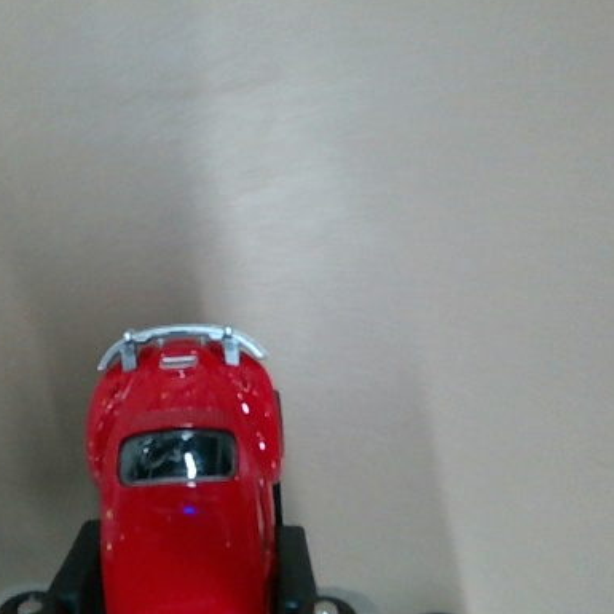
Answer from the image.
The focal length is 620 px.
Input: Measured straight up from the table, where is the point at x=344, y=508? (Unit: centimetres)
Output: 0.0 cm
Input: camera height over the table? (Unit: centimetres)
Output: 20.3 cm
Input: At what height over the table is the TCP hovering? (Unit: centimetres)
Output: 5.0 cm
